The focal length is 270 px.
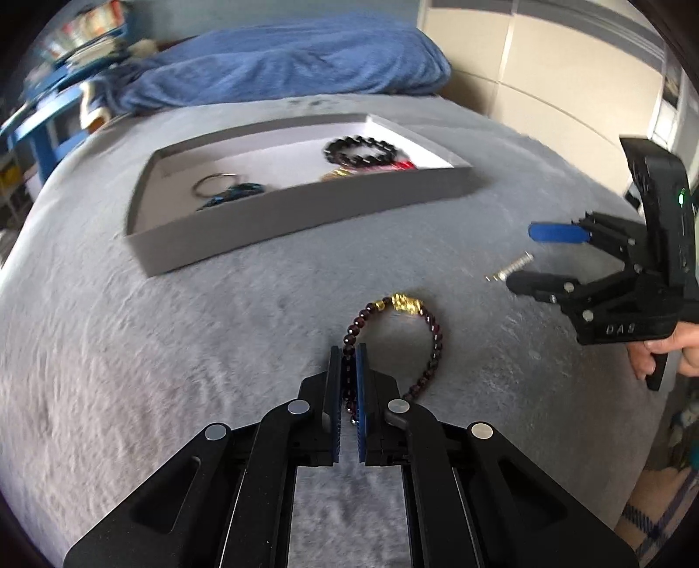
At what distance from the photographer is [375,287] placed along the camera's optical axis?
0.154 m

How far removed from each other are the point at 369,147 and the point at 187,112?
60.2 centimetres

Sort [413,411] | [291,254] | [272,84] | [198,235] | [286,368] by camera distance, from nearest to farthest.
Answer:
1. [413,411]
2. [286,368]
3. [198,235]
4. [291,254]
5. [272,84]

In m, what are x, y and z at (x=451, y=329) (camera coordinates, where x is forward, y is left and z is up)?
(0.137, -0.055, -0.022)

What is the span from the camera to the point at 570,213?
28.3 centimetres

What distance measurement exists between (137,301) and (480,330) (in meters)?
0.207

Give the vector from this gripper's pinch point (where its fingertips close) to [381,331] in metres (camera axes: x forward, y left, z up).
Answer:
(0.003, -0.016, 0.013)

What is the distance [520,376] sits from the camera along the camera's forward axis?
0.118 m

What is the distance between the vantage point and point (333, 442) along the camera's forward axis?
2.69 inches

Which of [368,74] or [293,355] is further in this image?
[368,74]

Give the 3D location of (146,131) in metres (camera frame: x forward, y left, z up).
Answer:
(0.405, 0.466, 0.359)

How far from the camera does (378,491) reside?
8.2cm

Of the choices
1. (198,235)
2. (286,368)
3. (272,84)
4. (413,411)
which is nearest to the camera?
(413,411)

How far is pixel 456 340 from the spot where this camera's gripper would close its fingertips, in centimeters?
5.7

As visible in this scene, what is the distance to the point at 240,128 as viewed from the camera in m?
0.254

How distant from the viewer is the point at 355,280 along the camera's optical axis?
0.156 metres

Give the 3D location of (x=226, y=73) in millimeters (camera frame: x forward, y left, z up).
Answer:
(594, 399, 698)

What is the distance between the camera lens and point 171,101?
0.552 metres

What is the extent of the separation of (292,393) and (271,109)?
22.30 inches

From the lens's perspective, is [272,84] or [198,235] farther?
[272,84]

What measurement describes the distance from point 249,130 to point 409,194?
0.677 feet

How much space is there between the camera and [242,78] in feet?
2.007

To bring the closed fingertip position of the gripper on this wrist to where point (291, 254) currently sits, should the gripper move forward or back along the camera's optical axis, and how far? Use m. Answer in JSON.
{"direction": "forward", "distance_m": 0.035}

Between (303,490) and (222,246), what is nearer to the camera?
(303,490)

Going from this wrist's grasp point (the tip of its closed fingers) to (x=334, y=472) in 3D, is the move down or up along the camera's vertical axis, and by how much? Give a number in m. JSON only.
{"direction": "down", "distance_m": 0.036}

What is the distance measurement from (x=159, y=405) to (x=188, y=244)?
0.094 meters

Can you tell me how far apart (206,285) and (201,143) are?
0.206 metres
